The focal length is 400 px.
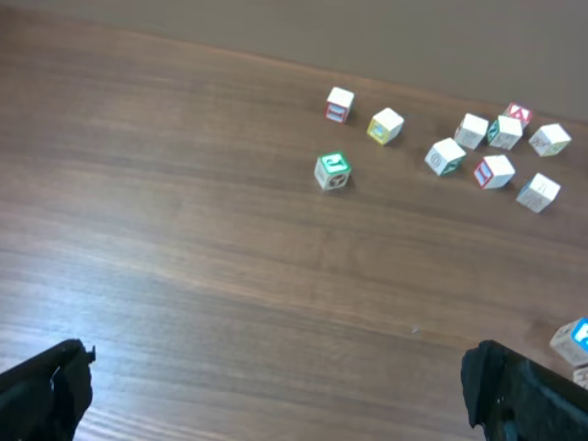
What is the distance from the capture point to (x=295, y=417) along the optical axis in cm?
33.7

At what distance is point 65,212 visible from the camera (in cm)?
41.6

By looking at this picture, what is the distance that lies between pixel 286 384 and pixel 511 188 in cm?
37.4

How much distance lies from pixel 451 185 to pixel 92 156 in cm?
43.6

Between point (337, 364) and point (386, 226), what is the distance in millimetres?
168

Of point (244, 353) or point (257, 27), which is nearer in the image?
point (244, 353)

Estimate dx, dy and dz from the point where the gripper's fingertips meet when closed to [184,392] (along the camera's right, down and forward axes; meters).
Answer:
(-0.091, 0.113, 0.241)

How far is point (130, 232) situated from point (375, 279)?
26.1 cm

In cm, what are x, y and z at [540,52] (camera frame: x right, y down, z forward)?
(32.3, -22.1, 52.3)

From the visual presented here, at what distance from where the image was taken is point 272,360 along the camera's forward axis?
359 millimetres

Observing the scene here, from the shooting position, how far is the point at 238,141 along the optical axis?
0.499 metres

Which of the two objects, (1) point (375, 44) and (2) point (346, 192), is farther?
(1) point (375, 44)

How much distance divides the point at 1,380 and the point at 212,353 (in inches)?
11.83

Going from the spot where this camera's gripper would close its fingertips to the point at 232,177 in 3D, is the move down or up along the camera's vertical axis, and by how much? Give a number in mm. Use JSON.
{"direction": "up", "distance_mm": 85}

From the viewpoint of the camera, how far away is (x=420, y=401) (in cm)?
35.6

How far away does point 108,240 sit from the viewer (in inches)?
15.92

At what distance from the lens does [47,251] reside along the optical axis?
39.0cm

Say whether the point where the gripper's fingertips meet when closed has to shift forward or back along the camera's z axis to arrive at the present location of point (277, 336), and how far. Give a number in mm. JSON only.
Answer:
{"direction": "forward", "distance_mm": 277}

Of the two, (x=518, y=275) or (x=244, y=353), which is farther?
(x=518, y=275)

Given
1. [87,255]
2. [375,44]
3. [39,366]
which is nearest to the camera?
[39,366]

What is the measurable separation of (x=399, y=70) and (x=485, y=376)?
0.562m

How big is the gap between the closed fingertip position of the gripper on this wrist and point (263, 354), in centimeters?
28.1

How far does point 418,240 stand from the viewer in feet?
1.473

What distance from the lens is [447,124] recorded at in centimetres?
56.0

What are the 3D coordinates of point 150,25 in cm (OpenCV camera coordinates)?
(-21.6, -29.3, 58.8)

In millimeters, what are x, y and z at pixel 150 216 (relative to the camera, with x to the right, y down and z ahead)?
(-156, -5, 425)

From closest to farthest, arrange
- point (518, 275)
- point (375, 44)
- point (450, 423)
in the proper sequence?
point (450, 423), point (518, 275), point (375, 44)
